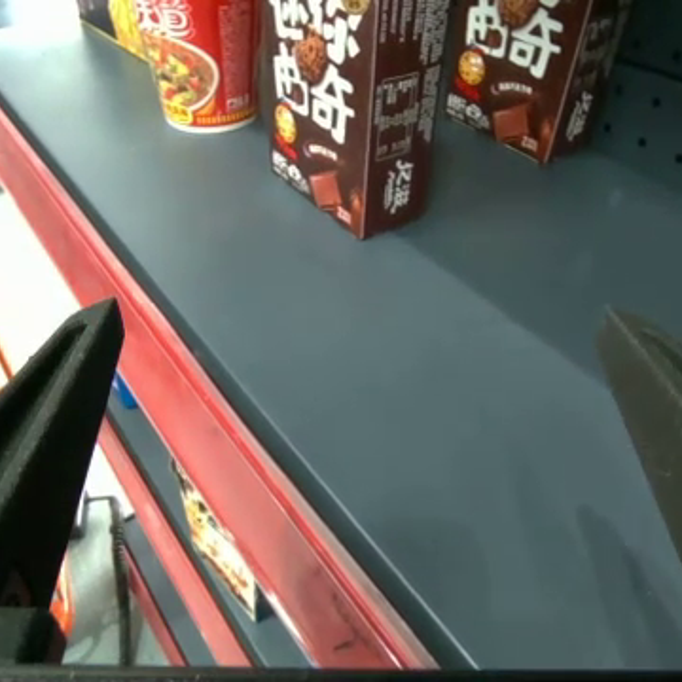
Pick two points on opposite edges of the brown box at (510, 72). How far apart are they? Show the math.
Actual span ≈ 9.3 cm
Edges: (457, 67), (604, 83)
Span in pixels = √((604 - 457)² + (83 - 67)²) = 148 px
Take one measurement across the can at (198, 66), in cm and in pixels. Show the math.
Actual span ≈ 6.6 cm
Edges: (150, 66), (254, 66)
Span in pixels = 254 - 150 = 104 px
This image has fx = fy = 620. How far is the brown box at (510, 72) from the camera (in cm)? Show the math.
Distance = focal length × actual span / span in pixels = 620 × 9.3 / 148 = 39.0 cm
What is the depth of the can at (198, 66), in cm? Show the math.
Distance = focal length × actual span / span in pixels = 620 × 6.6 / 104 = 39.3 cm
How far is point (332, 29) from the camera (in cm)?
27.5
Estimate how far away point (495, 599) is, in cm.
20.0
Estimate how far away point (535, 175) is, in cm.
37.3
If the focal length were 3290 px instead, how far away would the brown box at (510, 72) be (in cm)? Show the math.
Distance = focal length × actual span / span in pixels = 3290 × 9.3 / 148 = 206.7 cm
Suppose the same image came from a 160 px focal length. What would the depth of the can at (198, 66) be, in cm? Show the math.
Distance = focal length × actual span / span in pixels = 160 × 6.6 / 104 = 10.2 cm
